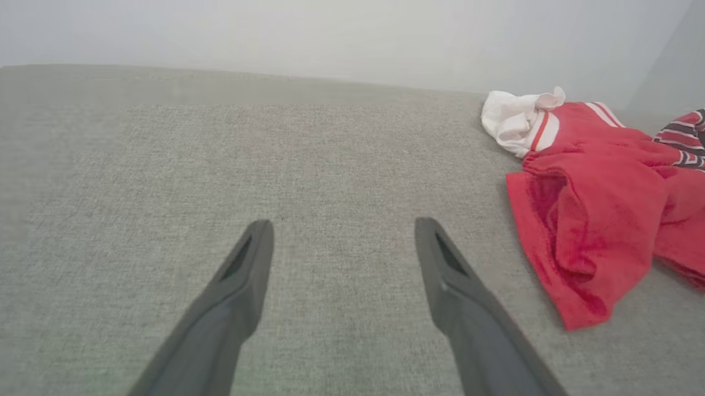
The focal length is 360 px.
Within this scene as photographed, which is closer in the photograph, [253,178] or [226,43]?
[253,178]

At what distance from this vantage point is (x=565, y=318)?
0.580 feet

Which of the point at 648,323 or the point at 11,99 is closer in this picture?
the point at 648,323

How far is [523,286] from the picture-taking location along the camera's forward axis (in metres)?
0.19

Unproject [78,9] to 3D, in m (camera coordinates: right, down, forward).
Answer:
(-0.354, -0.244, 0.430)

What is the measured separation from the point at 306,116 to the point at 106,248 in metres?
0.17

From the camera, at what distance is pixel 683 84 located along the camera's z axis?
0.68 meters

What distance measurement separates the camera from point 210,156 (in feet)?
0.79

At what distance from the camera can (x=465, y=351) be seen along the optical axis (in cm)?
7.3

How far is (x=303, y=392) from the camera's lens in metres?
0.15

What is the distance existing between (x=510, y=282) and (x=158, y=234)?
7.38 inches

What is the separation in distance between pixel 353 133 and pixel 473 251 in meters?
0.13

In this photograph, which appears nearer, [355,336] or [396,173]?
[355,336]

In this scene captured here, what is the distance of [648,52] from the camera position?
0.59 metres

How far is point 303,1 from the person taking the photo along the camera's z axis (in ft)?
1.50

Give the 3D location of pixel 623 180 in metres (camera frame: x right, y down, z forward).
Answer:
(0.150, -0.010, 0.196)

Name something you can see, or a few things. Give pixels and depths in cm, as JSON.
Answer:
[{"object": "garment", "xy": [613, 208], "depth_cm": 18.8}]

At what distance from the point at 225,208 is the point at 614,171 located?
0.731ft
